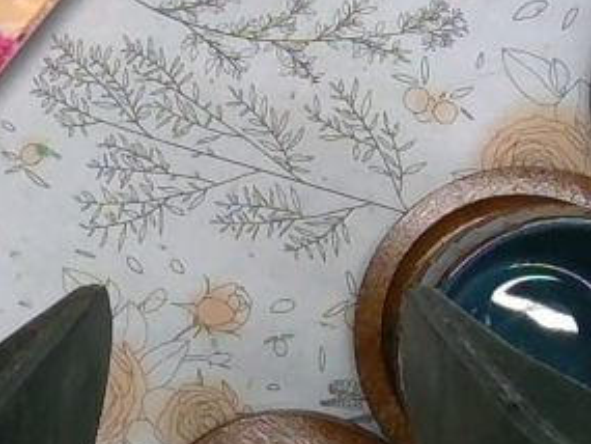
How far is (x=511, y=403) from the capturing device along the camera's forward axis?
0.091 m

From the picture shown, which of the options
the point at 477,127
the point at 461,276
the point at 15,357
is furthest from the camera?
the point at 477,127

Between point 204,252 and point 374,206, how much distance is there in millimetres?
61

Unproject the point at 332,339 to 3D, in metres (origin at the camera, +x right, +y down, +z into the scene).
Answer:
(0.012, 0.039, 0.277)

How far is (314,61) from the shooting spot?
0.943 ft

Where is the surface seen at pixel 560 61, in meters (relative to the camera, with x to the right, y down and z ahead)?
(0.090, -0.055, 0.278)

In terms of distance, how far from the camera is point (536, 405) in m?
0.092

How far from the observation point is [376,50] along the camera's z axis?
0.936ft

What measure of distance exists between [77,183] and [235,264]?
0.065 metres

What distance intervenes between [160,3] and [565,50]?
0.472 feet

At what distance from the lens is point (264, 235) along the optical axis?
283mm

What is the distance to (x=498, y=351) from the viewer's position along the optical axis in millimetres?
110

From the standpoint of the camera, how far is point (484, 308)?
0.257m

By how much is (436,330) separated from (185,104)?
0.189 m

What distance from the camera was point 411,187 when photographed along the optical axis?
279mm

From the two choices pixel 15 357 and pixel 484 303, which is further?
pixel 484 303

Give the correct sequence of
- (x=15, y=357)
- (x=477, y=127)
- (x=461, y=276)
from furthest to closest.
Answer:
(x=477, y=127)
(x=461, y=276)
(x=15, y=357)

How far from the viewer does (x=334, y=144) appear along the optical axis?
0.284 meters

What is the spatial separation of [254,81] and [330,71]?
2.7 centimetres

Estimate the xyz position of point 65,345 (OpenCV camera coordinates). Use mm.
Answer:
(-32, 17, 113)

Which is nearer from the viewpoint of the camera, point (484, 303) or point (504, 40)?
point (484, 303)

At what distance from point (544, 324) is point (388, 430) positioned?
0.059 meters

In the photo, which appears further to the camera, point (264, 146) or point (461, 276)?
point (264, 146)
